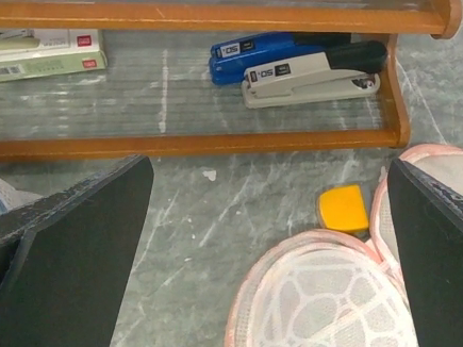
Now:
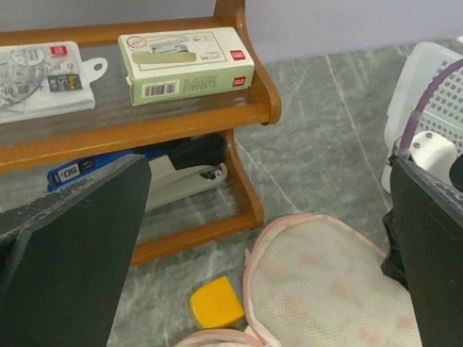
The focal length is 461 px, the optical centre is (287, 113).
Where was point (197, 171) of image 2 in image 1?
[350, 76]
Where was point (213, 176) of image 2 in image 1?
[365, 85]
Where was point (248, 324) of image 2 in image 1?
[370, 236]
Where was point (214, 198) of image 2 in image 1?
[360, 108]
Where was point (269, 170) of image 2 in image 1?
[423, 94]
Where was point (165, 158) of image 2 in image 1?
[322, 54]
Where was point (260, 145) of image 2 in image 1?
[419, 66]
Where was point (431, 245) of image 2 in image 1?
on the gripper
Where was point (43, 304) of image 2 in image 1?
on the gripper
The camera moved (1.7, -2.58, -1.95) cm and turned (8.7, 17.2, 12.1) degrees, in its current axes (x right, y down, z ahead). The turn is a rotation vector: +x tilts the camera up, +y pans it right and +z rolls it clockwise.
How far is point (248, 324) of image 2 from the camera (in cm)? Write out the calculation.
Match in image 1: (370, 236)
Lens distortion: small
With the camera's turn undone = (370, 236) rotated by (-8.7, -17.2, -12.1) degrees = (264, 305)
Shift in y = 305 − 324 = -19 px
Pixels from centre = 305 − 113 = 192 px
Depth = (focal length × move down − pixels from centre × move ahead) ÷ shift = (461 × (-2.58) − 192 × (-1.95)) ÷ (-19) = (-1189.38 − (-374.4)) ÷ (-19) = -814.98 ÷ (-19) = 42.9 cm
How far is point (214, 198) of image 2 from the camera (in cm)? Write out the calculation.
Match in image 1: (360, 108)
Lens distortion: small
With the camera's turn undone = (360, 108) rotated by (-8.7, -17.2, -12.1) degrees = (226, 178)
Shift in y = 178 − 198 = -20 px
Pixels from centre = 178 − 113 = 65 px
Depth = (focal length × move down − pixels from centre × move ahead) ÷ shift = (461 × (-2.58) − 65 × (-1.95)) ÷ (-20) = (-1189.38 − (-126.75)) ÷ (-20) = -1062.63 ÷ (-20) = 53.1 cm
